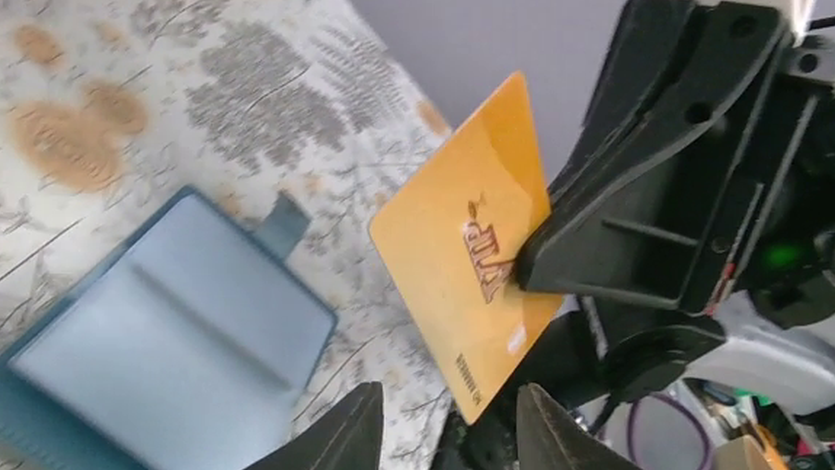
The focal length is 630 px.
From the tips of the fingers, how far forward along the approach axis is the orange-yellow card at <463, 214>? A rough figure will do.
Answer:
3 centimeters
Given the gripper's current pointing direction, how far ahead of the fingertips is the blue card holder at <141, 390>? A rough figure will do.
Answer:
4 centimeters
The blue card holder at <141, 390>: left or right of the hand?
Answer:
left
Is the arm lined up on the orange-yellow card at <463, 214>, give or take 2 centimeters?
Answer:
no
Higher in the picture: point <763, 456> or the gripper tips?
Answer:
the gripper tips
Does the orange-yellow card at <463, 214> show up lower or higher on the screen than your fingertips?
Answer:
higher
